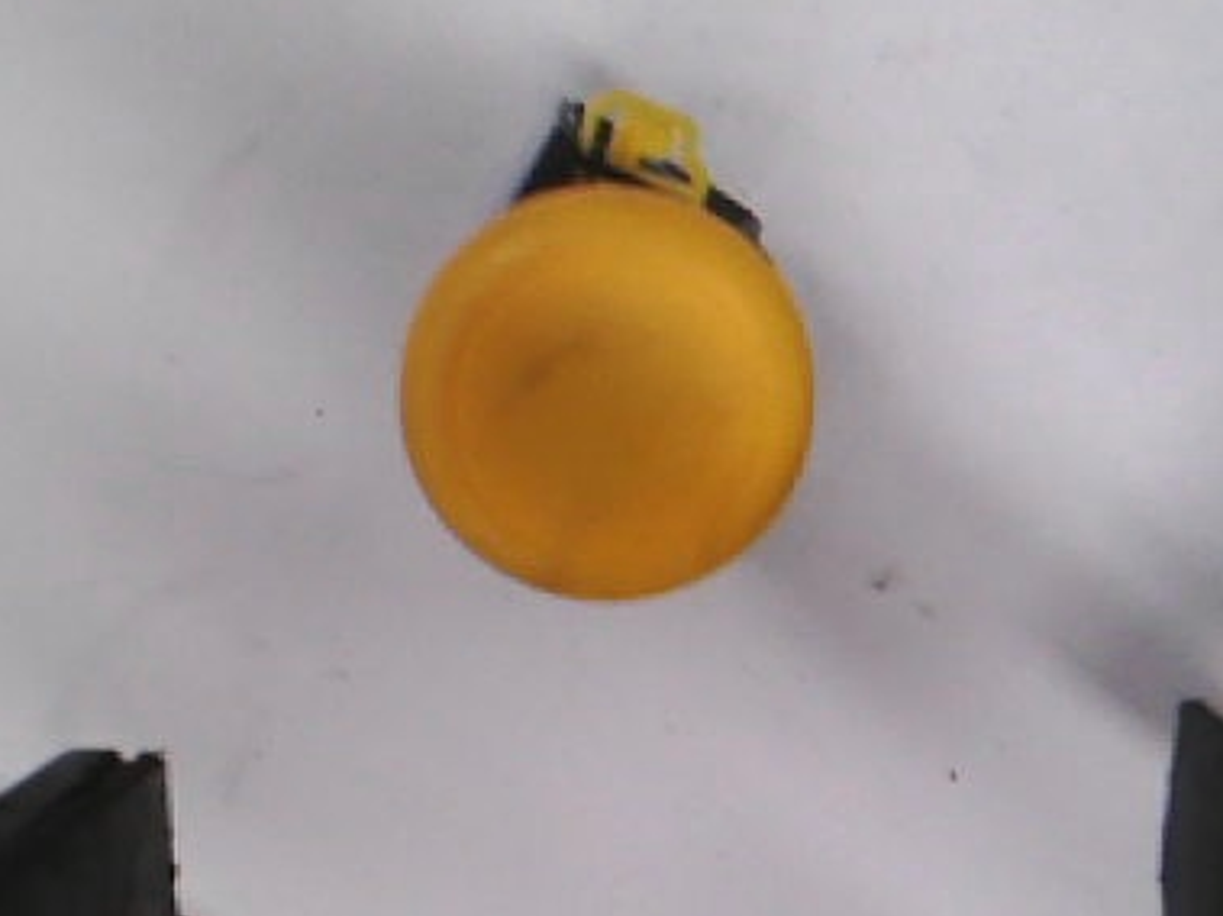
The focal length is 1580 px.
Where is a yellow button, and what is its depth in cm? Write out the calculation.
Location: (611, 375)
Edges: (423, 300), (792, 485)
Size in pixels = sqrt((792 - 423)^2 + (485 - 300)^2) = 413 px
Real size ≈ 3.8 cm
Distance from the camera = focal length * real size / size in pixels = 1580 * 3.8 / 413 = 14.5 cm
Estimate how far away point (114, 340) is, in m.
0.214
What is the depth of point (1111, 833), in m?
0.245
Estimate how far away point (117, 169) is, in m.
0.207
